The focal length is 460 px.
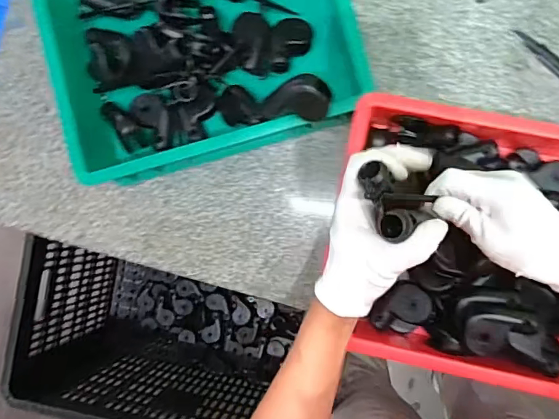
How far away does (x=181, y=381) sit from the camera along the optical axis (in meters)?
0.972

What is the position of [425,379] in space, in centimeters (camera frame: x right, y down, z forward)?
(39.7, 46.1, 123.0)

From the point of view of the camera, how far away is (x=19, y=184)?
0.613 meters

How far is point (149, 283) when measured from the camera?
1.034m

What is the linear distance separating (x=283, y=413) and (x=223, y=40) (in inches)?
15.73

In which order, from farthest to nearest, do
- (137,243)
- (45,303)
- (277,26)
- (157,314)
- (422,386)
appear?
(422,386), (157,314), (45,303), (137,243), (277,26)

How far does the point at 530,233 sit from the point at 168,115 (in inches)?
16.26

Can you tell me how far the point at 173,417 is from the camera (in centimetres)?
81.4

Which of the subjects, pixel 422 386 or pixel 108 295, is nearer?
pixel 108 295

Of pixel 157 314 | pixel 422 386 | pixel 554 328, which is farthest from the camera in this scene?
pixel 422 386

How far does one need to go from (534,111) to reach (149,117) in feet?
1.480

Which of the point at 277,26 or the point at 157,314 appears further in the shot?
the point at 157,314

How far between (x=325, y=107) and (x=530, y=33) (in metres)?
0.278

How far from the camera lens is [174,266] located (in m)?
0.590

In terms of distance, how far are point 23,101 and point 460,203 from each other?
21.71 inches

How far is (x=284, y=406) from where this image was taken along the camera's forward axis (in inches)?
14.24

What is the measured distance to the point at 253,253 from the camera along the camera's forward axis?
57.2 centimetres

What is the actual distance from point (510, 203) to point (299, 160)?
27.4 cm

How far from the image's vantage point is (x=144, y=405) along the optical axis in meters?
0.843

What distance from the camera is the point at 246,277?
1.879ft

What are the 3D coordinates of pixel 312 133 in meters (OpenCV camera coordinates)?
(0.041, -0.091, 0.558)

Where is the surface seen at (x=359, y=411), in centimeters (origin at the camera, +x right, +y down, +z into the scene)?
(11.9, 29.9, 67.6)

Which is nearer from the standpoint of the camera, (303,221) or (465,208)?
(465,208)
